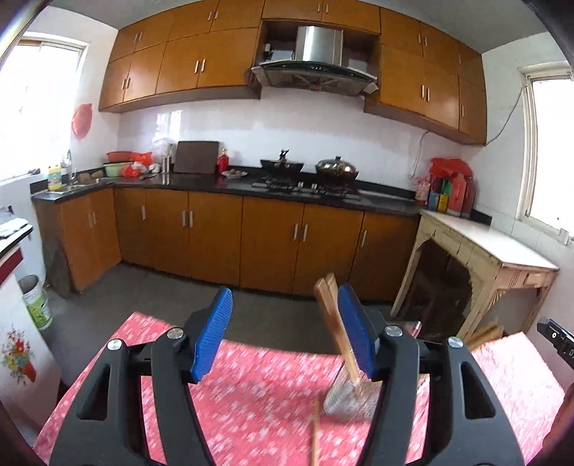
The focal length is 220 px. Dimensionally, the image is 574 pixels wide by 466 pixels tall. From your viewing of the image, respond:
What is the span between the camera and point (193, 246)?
4.753ft

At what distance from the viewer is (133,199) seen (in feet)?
4.46

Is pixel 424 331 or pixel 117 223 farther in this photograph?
pixel 117 223

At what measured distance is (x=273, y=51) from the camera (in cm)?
143.6

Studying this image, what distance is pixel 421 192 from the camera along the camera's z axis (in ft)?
5.44

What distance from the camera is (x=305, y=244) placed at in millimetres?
1387

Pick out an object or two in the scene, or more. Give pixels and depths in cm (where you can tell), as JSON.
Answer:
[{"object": "red patterned tablecloth", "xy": [250, 405], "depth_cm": 27.3}, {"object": "clear ribbed glass holder", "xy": [349, 398]}, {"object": "grey floor", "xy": [150, 305], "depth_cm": 120.7}, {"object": "loose chopstick", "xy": [316, 433]}]

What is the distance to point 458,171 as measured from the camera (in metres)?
1.40

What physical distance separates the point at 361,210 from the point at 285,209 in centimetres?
46.3

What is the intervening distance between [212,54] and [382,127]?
1.50 metres

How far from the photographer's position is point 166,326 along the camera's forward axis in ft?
1.31

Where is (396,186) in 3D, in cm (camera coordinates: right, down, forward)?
(97.1, -41.2, 175.3)

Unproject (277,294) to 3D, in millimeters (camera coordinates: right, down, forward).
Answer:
(-68, 452, 1577)

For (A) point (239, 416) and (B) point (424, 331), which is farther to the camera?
(B) point (424, 331)

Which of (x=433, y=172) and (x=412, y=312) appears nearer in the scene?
(x=412, y=312)

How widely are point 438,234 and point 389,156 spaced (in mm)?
951

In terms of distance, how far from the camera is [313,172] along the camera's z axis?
176.7cm

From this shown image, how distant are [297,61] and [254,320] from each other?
1665mm
